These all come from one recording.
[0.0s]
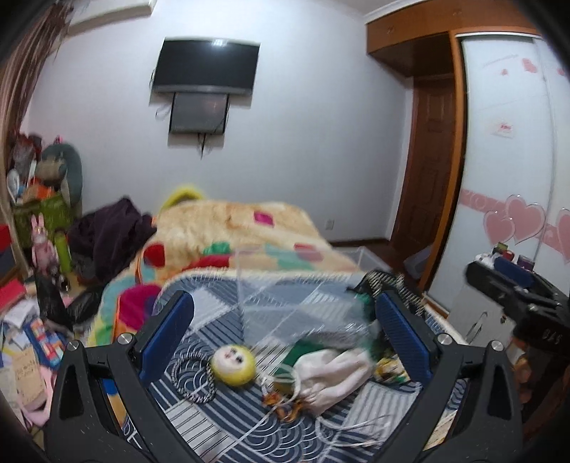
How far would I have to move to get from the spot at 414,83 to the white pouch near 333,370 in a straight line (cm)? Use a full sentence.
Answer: The real-world distance between the spot at 414,83 and the white pouch near 333,370 is approximately 273.8 cm.
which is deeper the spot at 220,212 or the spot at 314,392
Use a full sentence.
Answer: Comparing the spot at 314,392 and the spot at 220,212, the more distant object is the spot at 220,212.
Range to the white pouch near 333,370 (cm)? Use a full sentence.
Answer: Seen from the camera, the white pouch near 333,370 lies at a depth of 16.8 cm.
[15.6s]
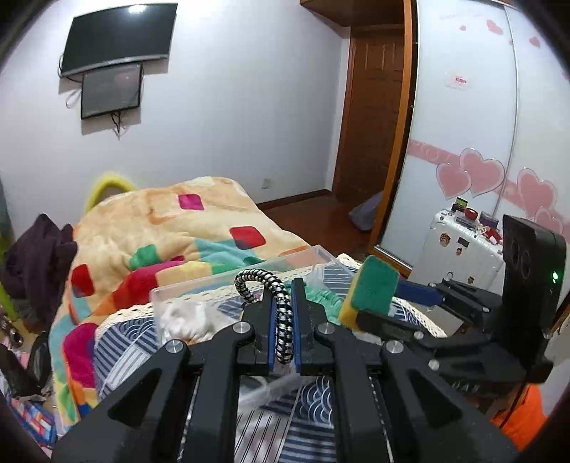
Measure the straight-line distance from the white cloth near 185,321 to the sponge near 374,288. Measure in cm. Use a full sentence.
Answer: The distance of the white cloth near 185,321 from the sponge near 374,288 is about 17.7 cm.
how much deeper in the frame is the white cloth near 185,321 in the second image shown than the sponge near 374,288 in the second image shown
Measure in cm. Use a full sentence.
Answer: Relative to the sponge near 374,288 in the second image shown, the white cloth near 185,321 in the second image shown is further back by 2.9 cm.
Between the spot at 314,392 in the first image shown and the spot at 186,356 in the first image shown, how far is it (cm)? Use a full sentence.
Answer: In the real scene, the spot at 186,356 in the first image shown and the spot at 314,392 in the first image shown are separated by 15.5 cm, point to point.
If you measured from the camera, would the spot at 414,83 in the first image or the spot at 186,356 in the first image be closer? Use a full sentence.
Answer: Looking at the spot at 414,83 in the first image and the spot at 186,356 in the first image, what sits nearer the lens is the spot at 186,356 in the first image.
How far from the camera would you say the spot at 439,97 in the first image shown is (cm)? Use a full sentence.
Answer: The picture puts the spot at 439,97 in the first image shown at a depth of 148.3 cm.
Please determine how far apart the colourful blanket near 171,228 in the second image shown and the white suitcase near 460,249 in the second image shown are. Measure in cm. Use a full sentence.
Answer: Measured in 3D, the distance from the colourful blanket near 171,228 in the second image shown to the white suitcase near 460,249 in the second image shown is 98.4 cm.
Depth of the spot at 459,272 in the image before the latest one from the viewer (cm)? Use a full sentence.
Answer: The spot at 459,272 in the image before the latest one is at a depth of 103.5 cm.
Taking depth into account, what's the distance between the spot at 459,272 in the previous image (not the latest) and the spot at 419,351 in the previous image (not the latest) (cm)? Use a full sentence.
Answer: The distance separating the spot at 459,272 in the previous image (not the latest) and the spot at 419,351 in the previous image (not the latest) is roughly 143.2 cm.
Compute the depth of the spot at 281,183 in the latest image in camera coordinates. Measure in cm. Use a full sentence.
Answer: From the lens, the spot at 281,183 in the latest image is about 202.8 cm away.
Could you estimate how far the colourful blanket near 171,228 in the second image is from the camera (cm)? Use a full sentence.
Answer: The z-distance from the camera to the colourful blanket near 171,228 in the second image is 56.8 cm.
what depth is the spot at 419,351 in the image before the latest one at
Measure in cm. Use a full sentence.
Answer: The spot at 419,351 in the image before the latest one is at a depth of 6.4 cm.
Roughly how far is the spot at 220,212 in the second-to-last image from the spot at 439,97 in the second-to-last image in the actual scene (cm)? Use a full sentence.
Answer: The distance from the spot at 220,212 in the second-to-last image to the spot at 439,97 in the second-to-last image is 227.8 cm.
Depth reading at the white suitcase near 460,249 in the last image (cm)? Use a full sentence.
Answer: The depth at the white suitcase near 460,249 in the last image is 62.9 cm.
